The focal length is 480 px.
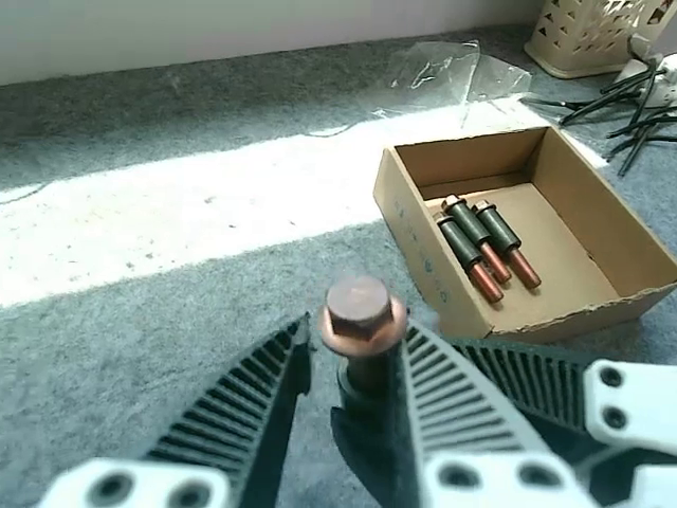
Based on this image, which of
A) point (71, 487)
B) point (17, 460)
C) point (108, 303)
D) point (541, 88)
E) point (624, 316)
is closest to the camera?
point (71, 487)

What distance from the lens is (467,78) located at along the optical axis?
1.526 feet

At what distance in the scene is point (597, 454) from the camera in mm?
113

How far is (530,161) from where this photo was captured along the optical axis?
41.3cm

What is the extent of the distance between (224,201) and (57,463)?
194mm

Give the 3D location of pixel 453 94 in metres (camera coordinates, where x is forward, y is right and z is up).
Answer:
(0.472, 0.113, 0.156)

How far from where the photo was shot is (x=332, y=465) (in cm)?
25.4

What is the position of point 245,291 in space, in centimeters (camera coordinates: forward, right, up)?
(31.2, -6.1, -2.5)

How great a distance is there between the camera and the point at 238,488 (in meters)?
0.078

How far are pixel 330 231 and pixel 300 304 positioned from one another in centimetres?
6.8

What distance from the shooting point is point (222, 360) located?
28.1cm

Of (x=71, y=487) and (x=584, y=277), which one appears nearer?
(x=71, y=487)

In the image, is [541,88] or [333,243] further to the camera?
[541,88]

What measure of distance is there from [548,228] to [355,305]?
328 millimetres

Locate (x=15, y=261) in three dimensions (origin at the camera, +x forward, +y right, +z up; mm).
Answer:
(301, -204, -6)

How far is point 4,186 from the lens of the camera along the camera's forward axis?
0.336 m

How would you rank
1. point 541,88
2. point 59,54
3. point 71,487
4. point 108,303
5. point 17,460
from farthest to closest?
point 541,88 > point 59,54 > point 108,303 > point 17,460 > point 71,487

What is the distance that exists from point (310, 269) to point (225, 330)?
72 millimetres

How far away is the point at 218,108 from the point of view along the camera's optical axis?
42.2 centimetres

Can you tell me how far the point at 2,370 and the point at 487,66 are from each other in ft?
1.497

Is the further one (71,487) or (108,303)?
(108,303)

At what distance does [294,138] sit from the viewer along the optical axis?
0.413m

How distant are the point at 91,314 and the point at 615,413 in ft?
0.900
